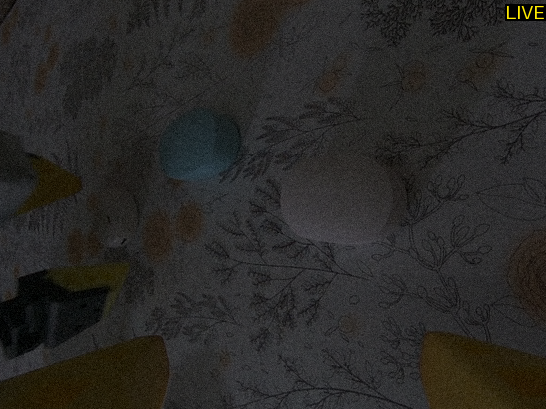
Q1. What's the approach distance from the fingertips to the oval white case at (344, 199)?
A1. Close to 3.1 inches.

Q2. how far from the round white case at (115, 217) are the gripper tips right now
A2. Roughly 9.7 inches.

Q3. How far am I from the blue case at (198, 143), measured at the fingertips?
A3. Roughly 6.4 inches.

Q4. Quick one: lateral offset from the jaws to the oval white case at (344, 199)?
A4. Estimate: 0.9 inches to the right.

